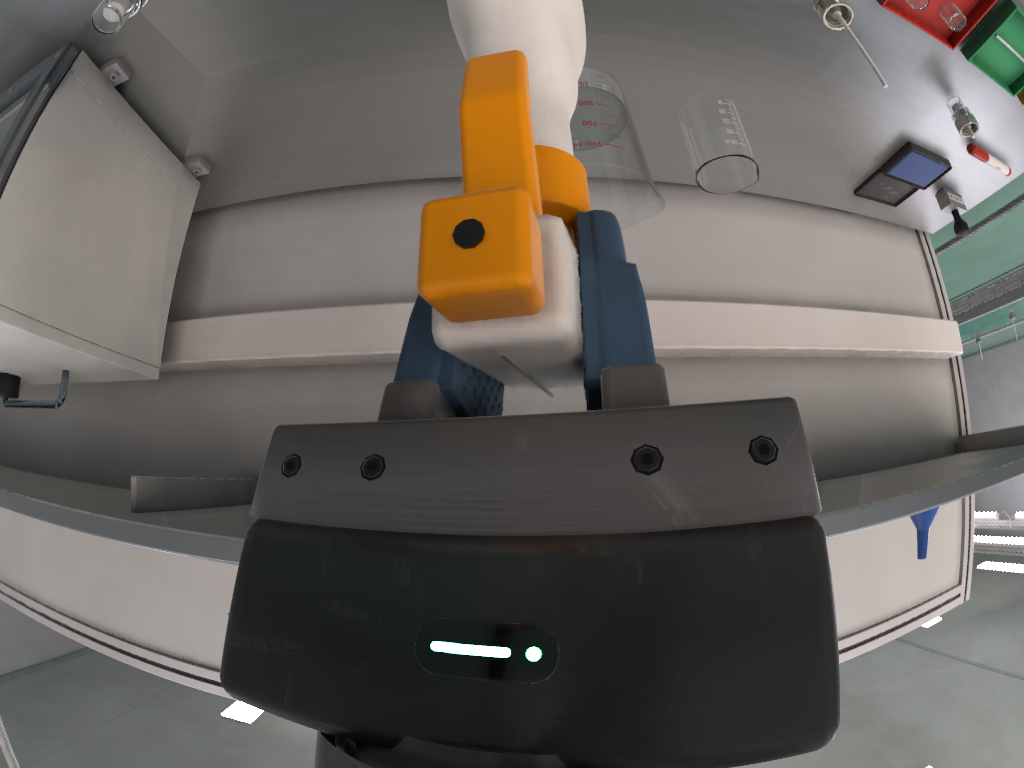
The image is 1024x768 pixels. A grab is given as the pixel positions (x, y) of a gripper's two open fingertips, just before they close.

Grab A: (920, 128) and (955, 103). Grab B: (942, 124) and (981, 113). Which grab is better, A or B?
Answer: B

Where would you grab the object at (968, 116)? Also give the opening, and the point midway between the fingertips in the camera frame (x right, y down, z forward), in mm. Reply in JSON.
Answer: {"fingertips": [[947, 125], [977, 108]], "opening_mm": 52, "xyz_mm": [536, -317, 271]}

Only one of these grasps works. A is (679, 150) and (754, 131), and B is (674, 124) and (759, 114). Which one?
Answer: A

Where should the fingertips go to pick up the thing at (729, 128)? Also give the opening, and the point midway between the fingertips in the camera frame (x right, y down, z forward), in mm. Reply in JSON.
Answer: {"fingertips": [[677, 148], [756, 130]], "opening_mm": 88, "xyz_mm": [209, -250, 380]}

